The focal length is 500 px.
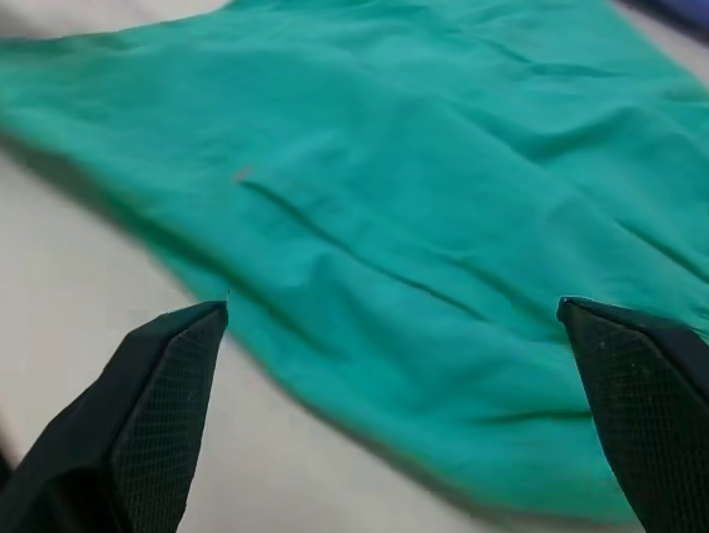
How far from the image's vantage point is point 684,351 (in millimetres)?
71

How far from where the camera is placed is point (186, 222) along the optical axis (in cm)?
19.5

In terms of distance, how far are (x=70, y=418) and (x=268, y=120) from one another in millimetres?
202

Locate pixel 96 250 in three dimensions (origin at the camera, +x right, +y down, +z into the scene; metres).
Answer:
(-0.101, -0.006, 0.192)

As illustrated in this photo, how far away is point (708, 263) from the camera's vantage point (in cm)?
24.2

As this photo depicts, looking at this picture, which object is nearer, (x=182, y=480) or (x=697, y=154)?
(x=182, y=480)

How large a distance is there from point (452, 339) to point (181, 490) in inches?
4.68

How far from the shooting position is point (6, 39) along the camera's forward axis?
0.793 ft

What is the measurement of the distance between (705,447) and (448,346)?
0.113 metres

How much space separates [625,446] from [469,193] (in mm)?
161

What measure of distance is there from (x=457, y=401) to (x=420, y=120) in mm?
140

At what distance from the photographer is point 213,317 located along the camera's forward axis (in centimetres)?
9.4

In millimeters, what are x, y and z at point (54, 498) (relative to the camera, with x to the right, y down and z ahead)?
(-33, 25, 53)

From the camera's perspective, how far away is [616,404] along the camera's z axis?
8.2 centimetres

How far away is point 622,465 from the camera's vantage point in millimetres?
80

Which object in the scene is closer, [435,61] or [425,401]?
[425,401]

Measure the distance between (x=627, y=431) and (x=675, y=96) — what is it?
1.160 feet

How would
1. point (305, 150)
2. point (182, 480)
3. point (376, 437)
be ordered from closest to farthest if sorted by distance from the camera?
point (182, 480), point (376, 437), point (305, 150)

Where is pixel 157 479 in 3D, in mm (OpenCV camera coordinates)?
(-27, 29, 66)

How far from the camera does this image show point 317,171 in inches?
8.84

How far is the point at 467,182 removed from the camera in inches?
9.09

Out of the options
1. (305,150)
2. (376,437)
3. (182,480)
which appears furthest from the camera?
(305,150)

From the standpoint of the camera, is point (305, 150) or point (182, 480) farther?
point (305, 150)
